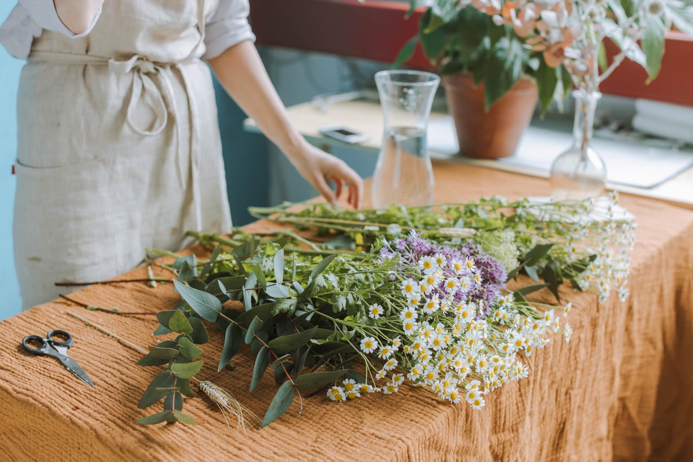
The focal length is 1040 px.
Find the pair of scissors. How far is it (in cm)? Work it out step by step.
Pixel: (56, 351)
Edges: (28, 335), (93, 382)
Span in the image = √((93 - 28)² + (382 - 335)²) = 80 px
Real span ≈ 11.6 cm
Distance = focal length · real span / span in the image = 1040 · 11.6 / 80 = 150.8 cm
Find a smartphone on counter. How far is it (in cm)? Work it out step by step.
Pixel: (344, 135)
Edges: (320, 130), (368, 138)
Span in the image = √((368 - 320)² + (138 - 130)²) = 49 px
Real span ≈ 12.1 cm
Distance = focal length · real span / span in the image = 1040 · 12.1 / 49 = 256.8 cm
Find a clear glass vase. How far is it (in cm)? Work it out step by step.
Pixel: (405, 138)
Edges: (400, 204), (407, 71)
Span in the image = √((407 - 400)² + (204 - 71)²) = 133 px
Real span ≈ 24.3 cm
Distance = focal length · real span / span in the image = 1040 · 24.3 / 133 = 190.0 cm
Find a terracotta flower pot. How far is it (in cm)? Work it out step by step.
Pixel: (490, 123)
Edges: (448, 105), (527, 125)
Span in the image = √((527 - 448)² + (125 - 105)²) = 81 px
Real span ≈ 18.7 cm
Distance = focal length · real span / span in the image = 1040 · 18.7 / 81 = 240.1 cm
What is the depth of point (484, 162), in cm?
241.7
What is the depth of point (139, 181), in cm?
188.5
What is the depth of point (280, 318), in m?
1.481
